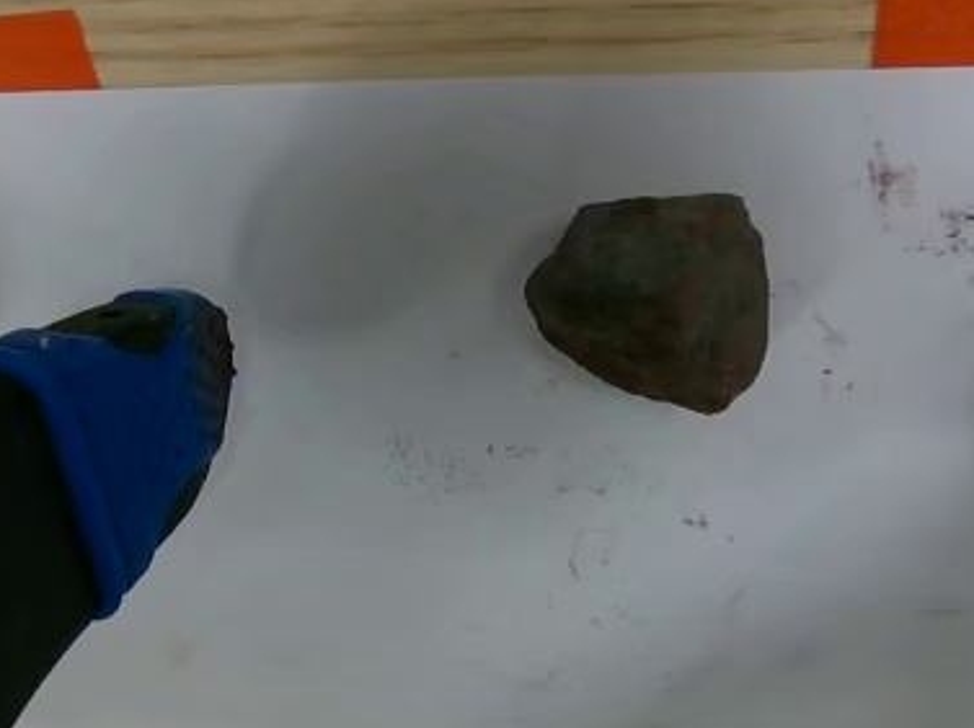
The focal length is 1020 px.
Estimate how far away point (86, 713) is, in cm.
15.5
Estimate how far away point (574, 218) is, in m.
0.10
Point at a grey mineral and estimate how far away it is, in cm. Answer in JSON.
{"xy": [654, 293], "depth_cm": 9.5}
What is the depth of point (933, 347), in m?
0.12
